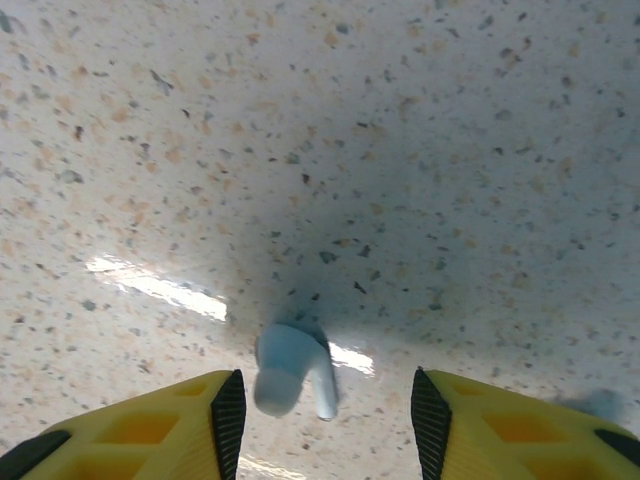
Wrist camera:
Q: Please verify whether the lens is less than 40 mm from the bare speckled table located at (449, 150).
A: no
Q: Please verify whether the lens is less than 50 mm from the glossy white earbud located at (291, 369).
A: no
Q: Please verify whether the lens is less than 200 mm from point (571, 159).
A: yes
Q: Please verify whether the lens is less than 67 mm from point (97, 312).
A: no
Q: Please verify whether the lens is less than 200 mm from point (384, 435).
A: yes
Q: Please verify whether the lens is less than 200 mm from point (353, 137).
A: yes
